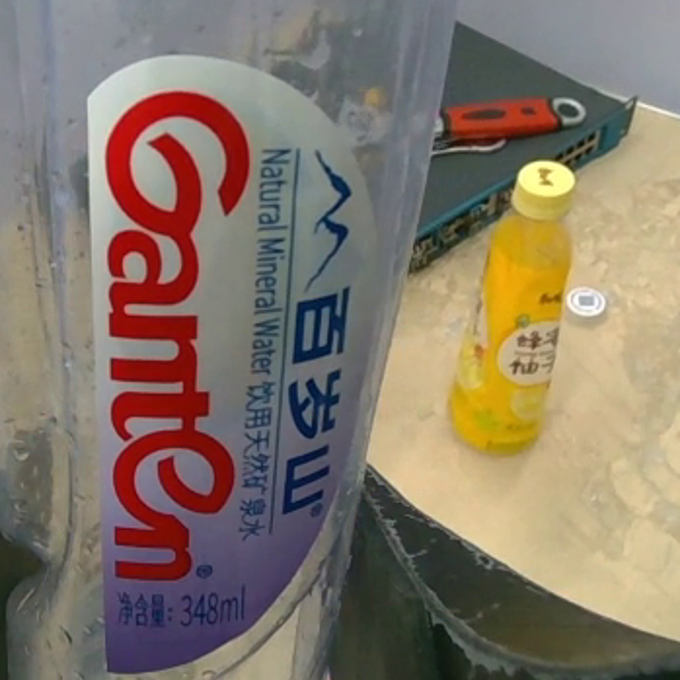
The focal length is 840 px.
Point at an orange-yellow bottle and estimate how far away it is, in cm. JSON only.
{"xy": [509, 347], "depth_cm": 51.1}
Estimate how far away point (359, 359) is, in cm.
8.4
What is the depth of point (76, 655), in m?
0.099
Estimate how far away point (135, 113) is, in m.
0.068
